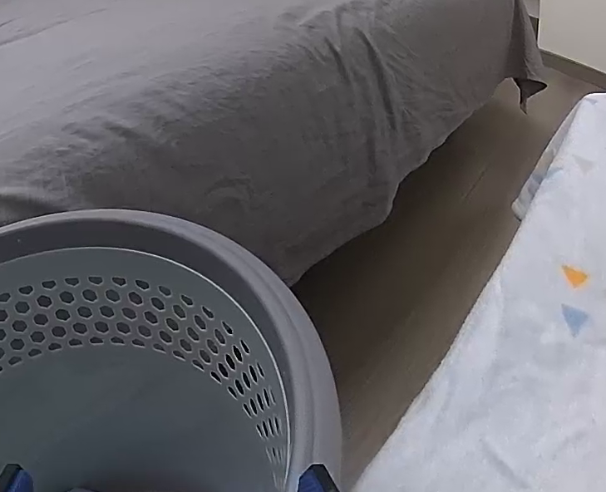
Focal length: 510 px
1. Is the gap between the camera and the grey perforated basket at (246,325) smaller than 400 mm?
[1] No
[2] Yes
[2]
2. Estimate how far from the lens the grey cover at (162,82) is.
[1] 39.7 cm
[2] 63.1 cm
[1]
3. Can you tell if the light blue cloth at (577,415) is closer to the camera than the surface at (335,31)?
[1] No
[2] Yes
[2]
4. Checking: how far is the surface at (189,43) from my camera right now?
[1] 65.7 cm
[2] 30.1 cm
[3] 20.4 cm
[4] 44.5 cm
[4]
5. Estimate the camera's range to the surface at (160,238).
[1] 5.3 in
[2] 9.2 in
[2]
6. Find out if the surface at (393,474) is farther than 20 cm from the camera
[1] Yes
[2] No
[2]
